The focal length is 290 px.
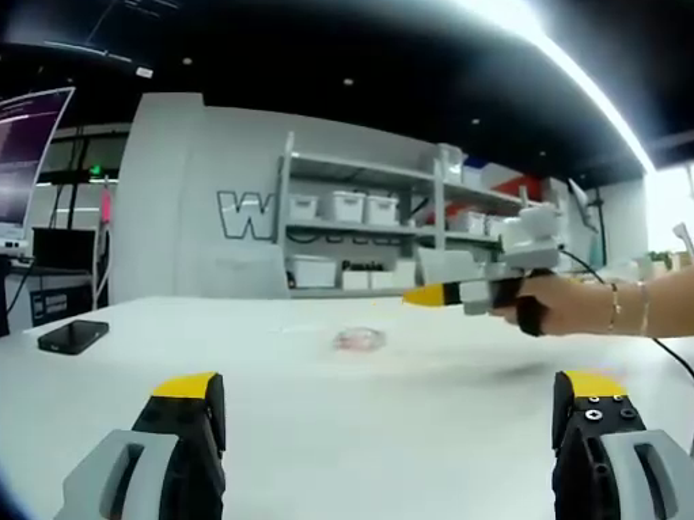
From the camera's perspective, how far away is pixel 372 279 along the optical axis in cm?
266.9

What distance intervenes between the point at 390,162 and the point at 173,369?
334.5cm

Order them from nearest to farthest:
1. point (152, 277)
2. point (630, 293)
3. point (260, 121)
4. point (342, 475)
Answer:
point (342, 475), point (630, 293), point (152, 277), point (260, 121)

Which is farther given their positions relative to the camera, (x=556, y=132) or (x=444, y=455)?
(x=556, y=132)

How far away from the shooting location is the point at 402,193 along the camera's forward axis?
3.223 metres

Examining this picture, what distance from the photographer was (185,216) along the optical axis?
244.3 cm

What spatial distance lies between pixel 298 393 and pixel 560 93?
3359 mm

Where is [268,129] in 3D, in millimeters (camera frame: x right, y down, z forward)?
(-887, -1381, 2809)

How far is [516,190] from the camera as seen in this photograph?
12.860 feet

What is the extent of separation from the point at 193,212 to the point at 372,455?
2.833m

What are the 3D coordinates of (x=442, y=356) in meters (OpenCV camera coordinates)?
(0.128, 0.135, 0.367)

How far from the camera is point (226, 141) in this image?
8.632 ft

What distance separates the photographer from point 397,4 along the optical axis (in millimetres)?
1433

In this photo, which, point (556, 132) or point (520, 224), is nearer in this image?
point (520, 224)

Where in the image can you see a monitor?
(8, 155)

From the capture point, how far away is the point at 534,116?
2493mm

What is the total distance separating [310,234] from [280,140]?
107.4 centimetres

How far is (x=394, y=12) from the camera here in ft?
4.976
